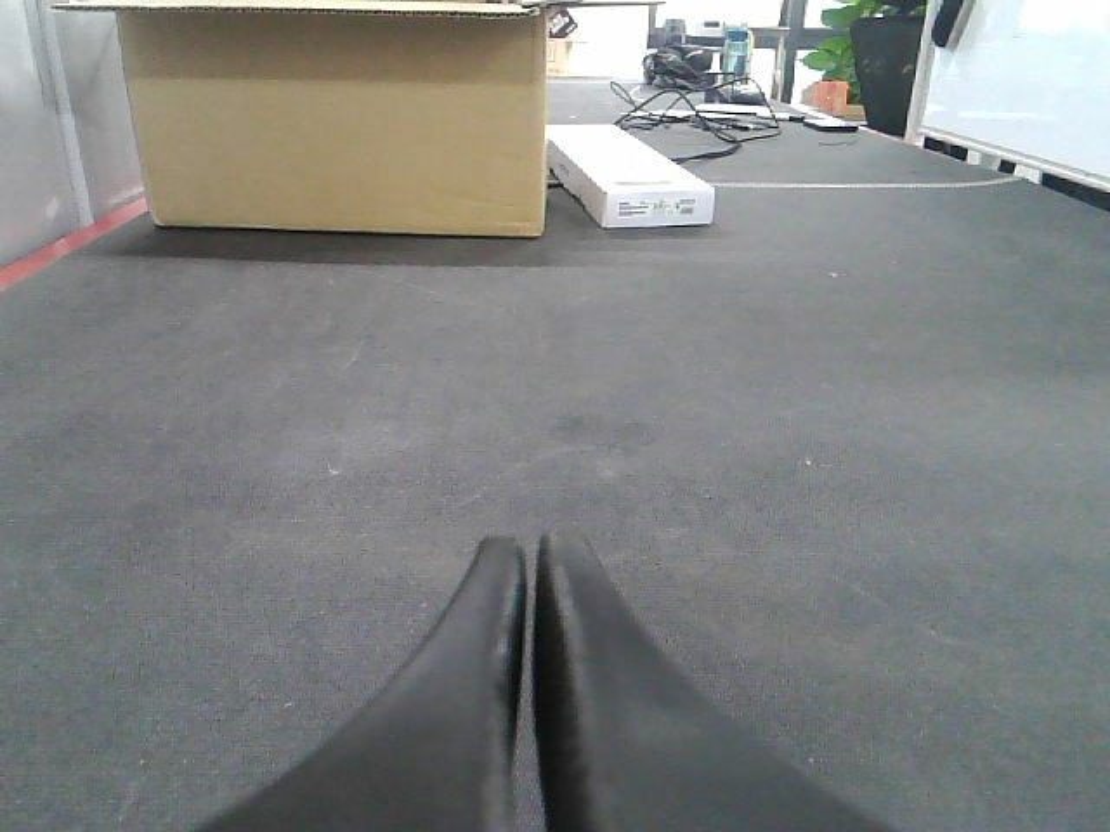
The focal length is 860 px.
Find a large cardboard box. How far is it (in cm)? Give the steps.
Position in the image: (339, 120)
Edge pixels: (132, 118), (545, 118)
Span in pixels = 545 - 132 = 413 px
True span ≈ 45.1 cm
Depth = focal length × true span / span in pixels = 860 × 45.1 / 413 = 93.9 cm
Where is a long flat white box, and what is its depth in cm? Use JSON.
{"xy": [628, 172], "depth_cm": 113.9}
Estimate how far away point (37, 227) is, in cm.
100.7
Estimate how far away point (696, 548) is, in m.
0.429
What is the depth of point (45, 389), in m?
0.592
